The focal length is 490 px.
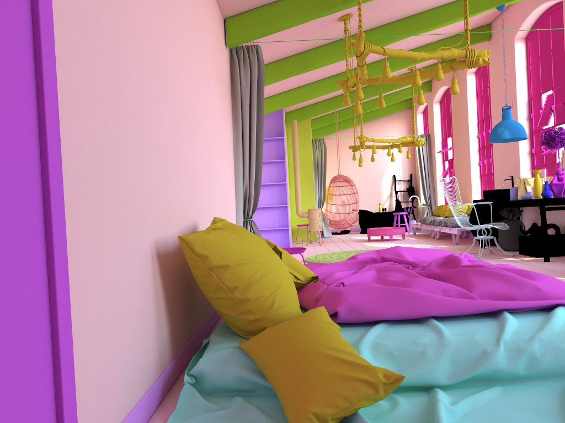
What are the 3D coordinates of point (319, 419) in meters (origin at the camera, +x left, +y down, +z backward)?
(-0.13, 0.75, -1.80)

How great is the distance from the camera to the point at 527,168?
8.28 metres

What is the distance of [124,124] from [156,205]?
504 millimetres

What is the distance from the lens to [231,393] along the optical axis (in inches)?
89.4

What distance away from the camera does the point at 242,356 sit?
2.29m

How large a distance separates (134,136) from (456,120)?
10.6 m

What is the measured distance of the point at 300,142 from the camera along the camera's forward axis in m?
12.3

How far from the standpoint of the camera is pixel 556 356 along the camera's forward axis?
2.20 metres

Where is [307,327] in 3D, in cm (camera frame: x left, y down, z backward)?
(-11, 49, -214)

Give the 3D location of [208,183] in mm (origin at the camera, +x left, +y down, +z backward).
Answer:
(577, -263, -3833)

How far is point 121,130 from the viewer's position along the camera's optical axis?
1933mm

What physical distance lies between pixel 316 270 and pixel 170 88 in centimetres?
157

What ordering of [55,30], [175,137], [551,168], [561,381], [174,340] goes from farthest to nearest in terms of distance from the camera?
[551,168] → [175,137] → [174,340] → [561,381] → [55,30]

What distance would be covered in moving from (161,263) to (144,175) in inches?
18.2

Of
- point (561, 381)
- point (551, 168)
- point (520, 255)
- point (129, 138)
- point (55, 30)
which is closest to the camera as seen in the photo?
point (55, 30)

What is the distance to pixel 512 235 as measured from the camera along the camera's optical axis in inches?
302

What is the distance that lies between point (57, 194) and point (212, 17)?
3551 millimetres

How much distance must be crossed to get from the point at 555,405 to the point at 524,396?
0.13m

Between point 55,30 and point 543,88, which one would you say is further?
point 543,88

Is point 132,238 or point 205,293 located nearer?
point 132,238

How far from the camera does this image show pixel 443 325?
2.48 meters

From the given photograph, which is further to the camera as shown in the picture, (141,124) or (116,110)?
(141,124)

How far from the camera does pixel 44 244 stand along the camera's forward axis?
1.33 meters
